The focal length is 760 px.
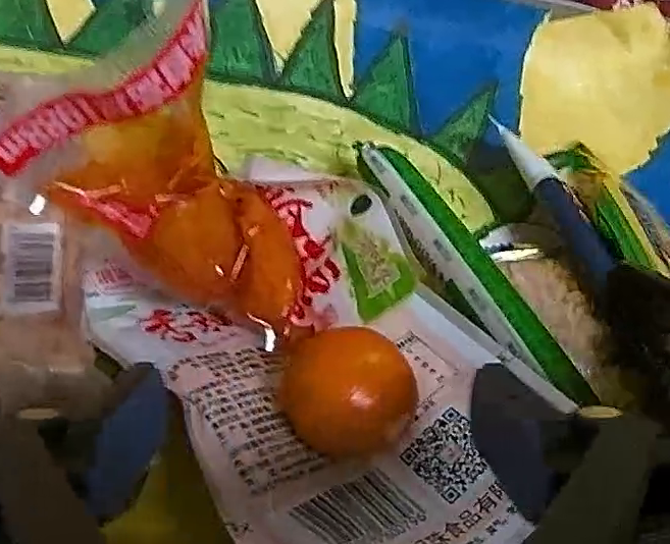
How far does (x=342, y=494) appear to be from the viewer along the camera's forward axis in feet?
0.58

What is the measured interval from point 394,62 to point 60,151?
188 mm

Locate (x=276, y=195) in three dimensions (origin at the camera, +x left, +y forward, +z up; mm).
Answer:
(17, 225, 23)

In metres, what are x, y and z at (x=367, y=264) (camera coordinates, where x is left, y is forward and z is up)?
(-0.010, 0.223, 0.002)

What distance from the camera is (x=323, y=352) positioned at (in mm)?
187

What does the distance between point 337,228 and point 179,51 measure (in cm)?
8.4

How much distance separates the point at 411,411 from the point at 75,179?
103 millimetres

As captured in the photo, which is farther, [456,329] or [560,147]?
[560,147]

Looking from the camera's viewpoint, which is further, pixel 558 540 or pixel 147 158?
pixel 147 158

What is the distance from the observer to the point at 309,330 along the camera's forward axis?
0.21 meters

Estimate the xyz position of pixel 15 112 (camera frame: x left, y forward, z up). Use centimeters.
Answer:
(7.4, 16.2, 3.6)

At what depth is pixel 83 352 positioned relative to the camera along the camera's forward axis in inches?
6.24

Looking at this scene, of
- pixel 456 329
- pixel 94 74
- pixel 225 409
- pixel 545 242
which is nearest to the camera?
pixel 94 74

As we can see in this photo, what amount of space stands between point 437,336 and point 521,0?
0.21m

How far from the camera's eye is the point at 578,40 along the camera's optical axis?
0.35 metres

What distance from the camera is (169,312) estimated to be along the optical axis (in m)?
0.20

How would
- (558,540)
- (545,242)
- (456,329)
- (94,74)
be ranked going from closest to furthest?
(558,540), (94,74), (456,329), (545,242)

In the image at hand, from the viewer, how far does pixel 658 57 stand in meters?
0.35

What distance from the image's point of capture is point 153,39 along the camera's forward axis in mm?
160

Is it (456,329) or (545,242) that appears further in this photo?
(545,242)

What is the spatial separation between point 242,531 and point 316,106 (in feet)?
0.62

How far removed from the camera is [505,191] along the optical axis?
0.980 ft

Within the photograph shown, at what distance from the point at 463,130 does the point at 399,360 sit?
0.16m
